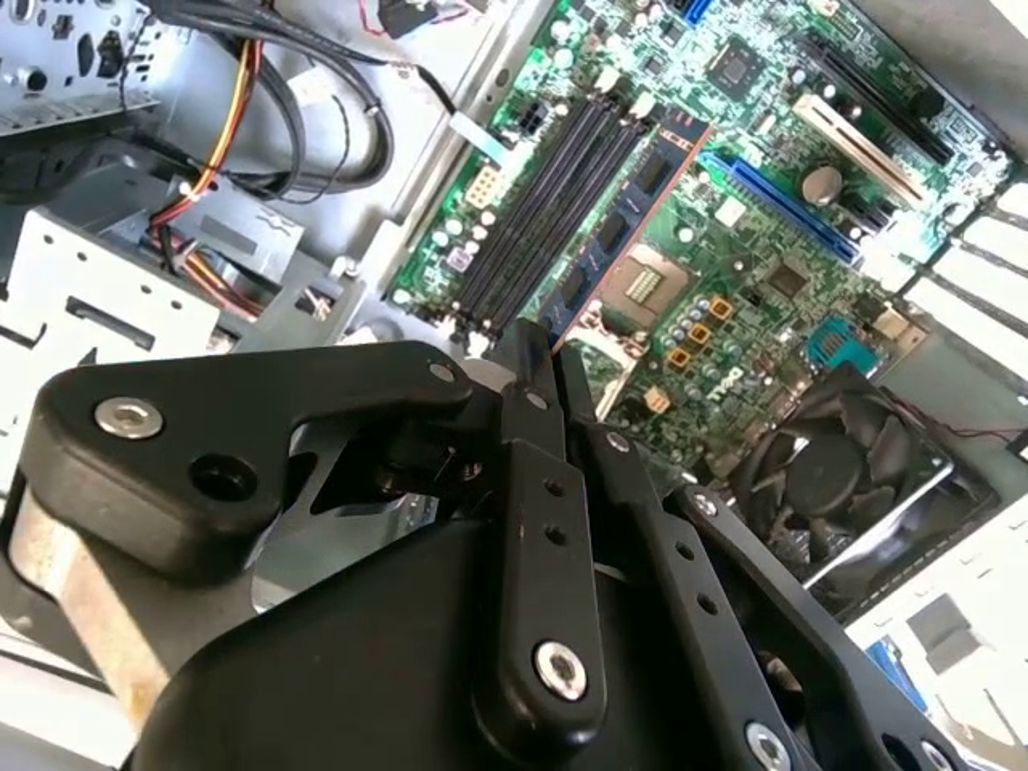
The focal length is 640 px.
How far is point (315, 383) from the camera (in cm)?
9.0
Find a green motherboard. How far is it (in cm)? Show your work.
Position in the image: (837, 169)
Edges: (510, 89), (897, 314)
Span in pixels = √((897 - 510)² + (314 - 89)²) = 448 px
Real span ≈ 23.8 cm
Distance = focal length · real span / span in pixels = 640 · 23.8 / 448 = 34.0 cm
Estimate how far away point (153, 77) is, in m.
0.31
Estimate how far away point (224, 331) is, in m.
0.26
